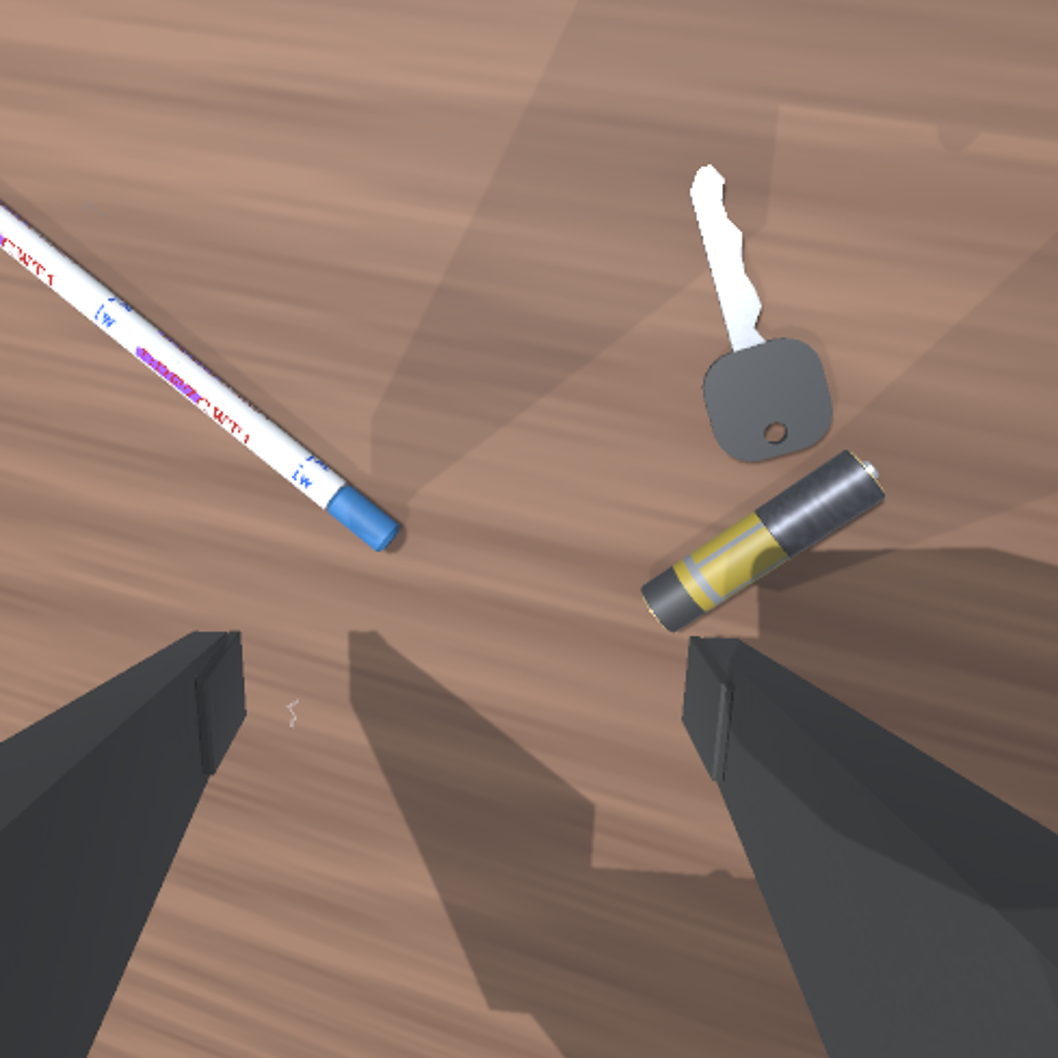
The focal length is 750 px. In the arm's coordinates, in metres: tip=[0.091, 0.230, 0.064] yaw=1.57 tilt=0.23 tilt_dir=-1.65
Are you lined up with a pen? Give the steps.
Pen: pixel (135, 334)
Going straight down, the gripper lands at: (502, 601)
Error right in the image ≈ -0.077 m
Error up in the image ≈ 0.052 m
Image right, in the arm's axes = (cos(yaw), sin(yaw)) = (cos(1.57), sin(1.57)) = (0.001, 1.000)
Image up, in the arm's axes = (-sin(yaw), cos(yaw)) = (-1.000, 0.001)
Move = error right × image right + error up × image up = -0.077 × (0.001, 1.000) + 0.052 × (-1.000, 0.001) = (-0.052, -0.077) m
Target = tip + move = (0.091, 0.230) + (-0.052, -0.077) = (0.039, 0.153) m
Length of the move = √((-0.052)² + (-0.077)²) = 0.093 m
Lined up (within 0.02 m)? 0.093 ≥ 0.02, so no
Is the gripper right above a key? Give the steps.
Key: pixel (754, 364)
Going straight down, the gripper lands at: (502, 601)
Error right in the image ≈ 0.044 m
Error up in the image ≈ 0.049 m
Image right, in the arm's axes = (cos(yaw), sin(yaw)) = (cos(1.57), sin(1.57)) = (0.001, 1.000)
Image up, in the arm's axes = (-sin(yaw), cos(yaw)) = (-1.000, 0.001)
Move = error right × image right + error up × image up = 0.044 × (0.001, 1.000) + 0.049 × (-1.000, 0.001) = (-0.049, 0.044) m
Target = tip + move = (0.091, 0.230) + (-0.049, 0.044) = (0.042, 0.274) m
Length of the move = √((-0.049)² + 0.044²) = 0.066 m
Lined up (within 0.02 m)? 0.066 ≥ 0.02, so no
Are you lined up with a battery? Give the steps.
Battery: pixel (764, 539)
Going straight down, the gripper lands at: (502, 601)
Error right in the image ≈ 0.048 m
Error up in the image ≈ 0.020 m
Image right, in the arm's axes = (cos(yaw), sin(yaw)) = (cos(1.57), sin(1.57)) = (0.001, 1.000)
Image up, in the arm's axes = (-sin(yaw), cos(yaw)) = (-1.000, 0.001)
Move = error right × image right + error up × image up = 0.048 × (0.001, 1.000) + 0.020 × (-1.000, 0.001) = (-0.020, 0.048) m
Target = tip + move = (0.091, 0.230) + (-0.020, 0.048) = (0.071, 0.278) m
Length of the move = √((-0.020)² + 0.048²) = 0.052 m
Lined up (within 0.02 m)? 0.052 ≥ 0.02, so no
